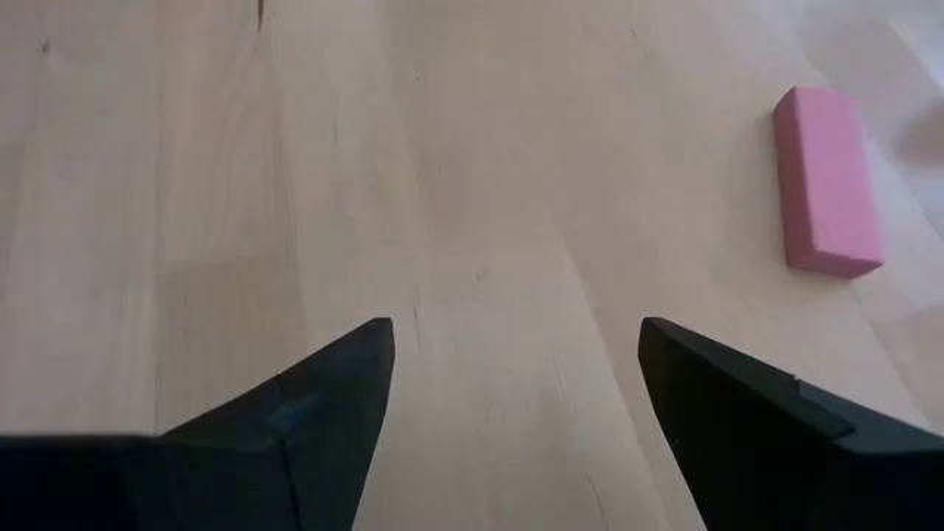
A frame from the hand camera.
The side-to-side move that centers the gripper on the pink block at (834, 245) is 11.1 centimetres right.
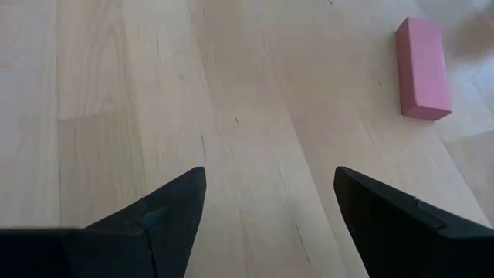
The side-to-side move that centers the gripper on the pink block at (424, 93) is 10.3 centimetres right.
